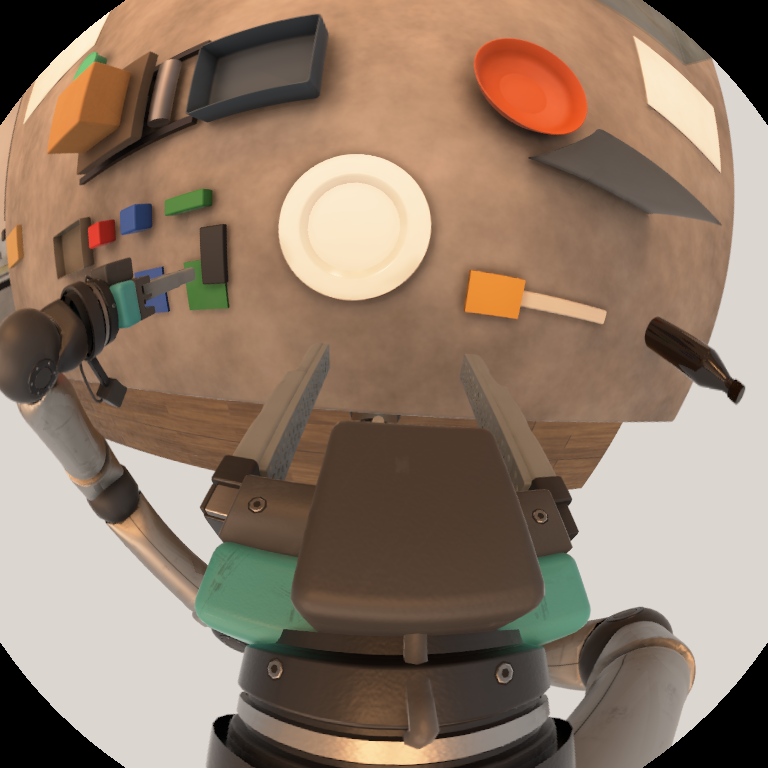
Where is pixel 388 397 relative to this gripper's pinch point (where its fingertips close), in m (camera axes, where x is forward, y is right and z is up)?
(0.333, 0.001, -0.039)

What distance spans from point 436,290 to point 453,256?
0.059m

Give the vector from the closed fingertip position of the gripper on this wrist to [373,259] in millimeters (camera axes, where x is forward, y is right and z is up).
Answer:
(208, -23, 166)

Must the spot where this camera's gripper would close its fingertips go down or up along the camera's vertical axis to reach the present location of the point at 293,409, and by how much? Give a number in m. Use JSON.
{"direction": "down", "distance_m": 0.024}

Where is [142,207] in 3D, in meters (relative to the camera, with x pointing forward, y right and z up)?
(0.287, -0.425, 0.311)

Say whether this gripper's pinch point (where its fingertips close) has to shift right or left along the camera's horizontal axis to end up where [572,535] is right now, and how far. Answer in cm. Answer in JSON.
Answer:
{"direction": "right", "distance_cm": 4.8}

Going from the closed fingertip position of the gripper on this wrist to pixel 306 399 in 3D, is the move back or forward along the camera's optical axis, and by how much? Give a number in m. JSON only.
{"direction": "back", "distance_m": 0.046}

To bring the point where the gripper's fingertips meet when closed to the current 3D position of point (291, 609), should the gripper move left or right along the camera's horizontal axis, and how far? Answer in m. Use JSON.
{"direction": "left", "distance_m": 0.024}

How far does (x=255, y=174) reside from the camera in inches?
12.09

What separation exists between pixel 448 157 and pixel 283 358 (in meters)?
0.420

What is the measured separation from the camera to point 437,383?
1.585 ft

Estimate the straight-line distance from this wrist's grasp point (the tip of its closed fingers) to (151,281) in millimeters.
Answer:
269

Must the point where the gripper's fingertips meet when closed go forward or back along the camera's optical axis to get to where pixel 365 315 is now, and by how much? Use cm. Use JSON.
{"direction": "forward", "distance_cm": 25.7}

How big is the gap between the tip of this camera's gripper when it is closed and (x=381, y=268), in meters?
0.259

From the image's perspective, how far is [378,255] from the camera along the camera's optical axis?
14.66 inches

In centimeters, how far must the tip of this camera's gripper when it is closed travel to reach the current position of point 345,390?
33.9

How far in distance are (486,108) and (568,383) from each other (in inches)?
20.10

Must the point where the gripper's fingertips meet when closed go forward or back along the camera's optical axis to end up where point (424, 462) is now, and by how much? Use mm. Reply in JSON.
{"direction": "back", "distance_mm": 125}

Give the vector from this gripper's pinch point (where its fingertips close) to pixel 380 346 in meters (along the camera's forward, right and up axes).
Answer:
(0.284, -0.013, 0.047)

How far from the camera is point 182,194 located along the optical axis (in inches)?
11.35
